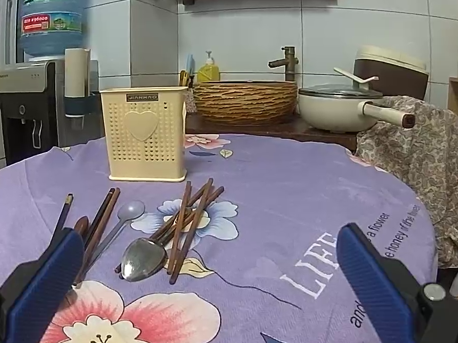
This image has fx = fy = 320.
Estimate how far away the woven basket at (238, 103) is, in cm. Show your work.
Real size ≈ 13.7 cm
Edge pixels: (245, 82), (245, 124)
Size in the image = 124 − 82 = 42 px
Distance = focal length × real size ÷ size in the image = 320 × 13.7 ÷ 42 = 104.4 cm
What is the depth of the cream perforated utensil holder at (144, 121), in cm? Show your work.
Real size ≈ 13.3 cm
Edge pixels: (106, 136), (184, 134)
Size in the image = √((184 − 106)² + (136 − 134)²) = 78 px
Distance = focal length × real size ÷ size in the image = 320 × 13.3 ÷ 78 = 54.6 cm
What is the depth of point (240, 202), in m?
0.42
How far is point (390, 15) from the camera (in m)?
1.13
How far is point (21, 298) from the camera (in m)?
0.07
